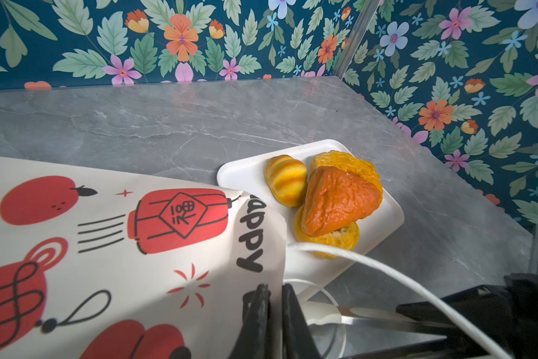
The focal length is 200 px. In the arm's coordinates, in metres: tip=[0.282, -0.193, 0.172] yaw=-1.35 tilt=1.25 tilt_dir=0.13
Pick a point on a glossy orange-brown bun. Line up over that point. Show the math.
Glossy orange-brown bun: pixel (341, 198)
Where the gripper would land: (233, 347)
Error right in the image ≈ 0.111 m
Error up in the image ≈ 0.136 m
Image right, in the arm's axes = (cos(yaw), sin(yaw)) = (cos(-1.35), sin(-1.35)) = (0.219, -0.976)
Image up, in the arm's axes = (-sin(yaw), cos(yaw)) = (0.976, 0.219)
Move = error right × image right + error up × image up = 0.111 × (0.219, -0.976) + 0.136 × (0.976, 0.219) = (0.157, -0.079) m
Target = tip + move = (0.282, -0.193) + (0.157, -0.079) = (0.439, -0.272) m
Length of the move = √(0.157² + (-0.079)²) = 0.176 m
Lined up already (within 0.02 m)? 0.176 ≥ 0.02, so no
